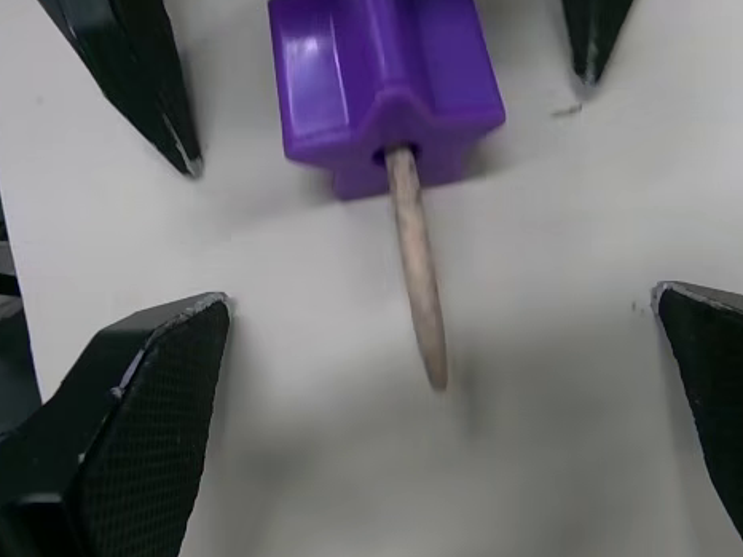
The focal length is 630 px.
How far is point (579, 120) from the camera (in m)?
0.11
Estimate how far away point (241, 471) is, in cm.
10.1
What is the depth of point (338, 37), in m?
0.10
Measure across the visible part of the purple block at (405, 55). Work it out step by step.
True size ≈ 3.3 cm
Edge pixels: (277, 77), (484, 42)
Apparent size = √((484 - 277)² + (77 - 42)²) = 210 px
